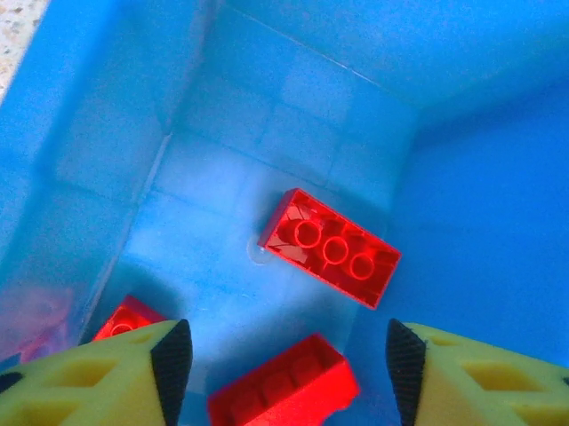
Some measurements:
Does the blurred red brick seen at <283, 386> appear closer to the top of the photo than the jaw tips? no
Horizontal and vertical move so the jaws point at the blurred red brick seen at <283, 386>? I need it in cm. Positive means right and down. (-0.2, +6.3)
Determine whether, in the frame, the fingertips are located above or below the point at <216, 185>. below
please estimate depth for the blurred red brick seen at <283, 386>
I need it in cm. 15.0
